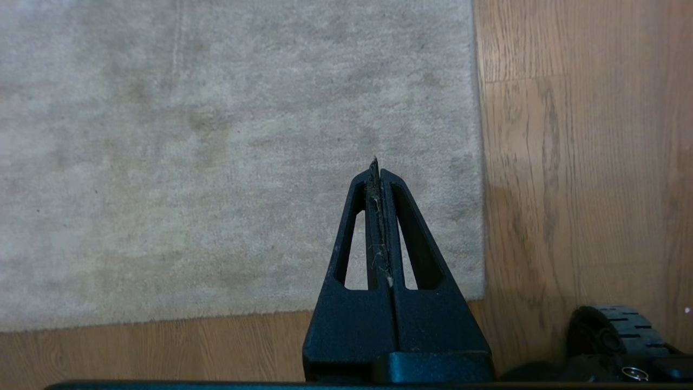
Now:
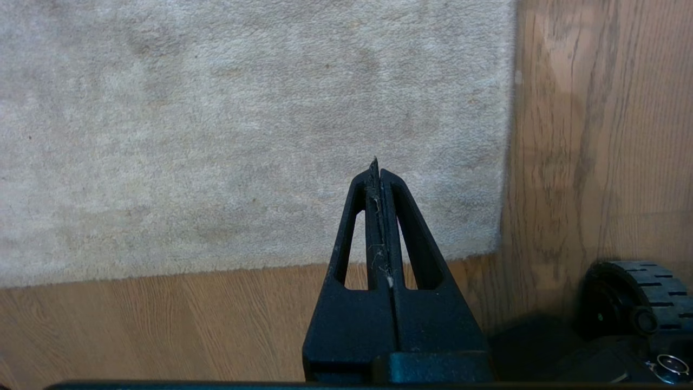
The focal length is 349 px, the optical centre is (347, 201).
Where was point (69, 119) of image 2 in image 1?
[131, 177]
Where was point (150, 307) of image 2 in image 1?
[164, 352]
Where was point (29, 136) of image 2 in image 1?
[95, 191]
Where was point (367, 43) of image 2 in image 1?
[369, 123]
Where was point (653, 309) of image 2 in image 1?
[621, 338]
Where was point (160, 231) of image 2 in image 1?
[187, 275]
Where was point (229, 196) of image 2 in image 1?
[251, 244]
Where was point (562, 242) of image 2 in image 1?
[543, 290]
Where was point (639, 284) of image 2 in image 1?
[608, 319]
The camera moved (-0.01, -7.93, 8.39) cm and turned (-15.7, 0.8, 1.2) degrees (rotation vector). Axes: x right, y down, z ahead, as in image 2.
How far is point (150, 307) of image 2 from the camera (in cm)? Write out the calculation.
In image 1: (164, 352)
Lens distortion: small
With the camera's turn undone = (164, 352) rotated by (15.7, -0.8, -1.2) degrees = (174, 252)
Parallax in y = 252 − 307 = -55 px
Pixels from centre = 252 − 201 = 51 px
Depth = (focal length × move down − pixels from centre × move ahead) ÷ parallax = (349 × (-7.93) − 51 × 8.39) ÷ (-55) = (-2767.57 − 427.89) ÷ (-55) = -3195.46 ÷ (-55) = 58.1 cm
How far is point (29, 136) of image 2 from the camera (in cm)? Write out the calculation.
In image 1: (95, 191)
Lens distortion: small
With the camera's turn undone = (95, 191) rotated by (15.7, -0.8, -1.2) degrees = (75, 97)
Parallax in x = 75 − 29 = 46 px
Pixels from centre = 75 − 347 = -272 px
Depth = (focal length × move right − pixels from centre × move ahead) ÷ parallax = (349 × (-0.01) − (-272) × 8.39) ÷ 46 = (-3.49 − (-2282.08)) ÷ 46 = 2278.59 ÷ 46 = 49.5 cm
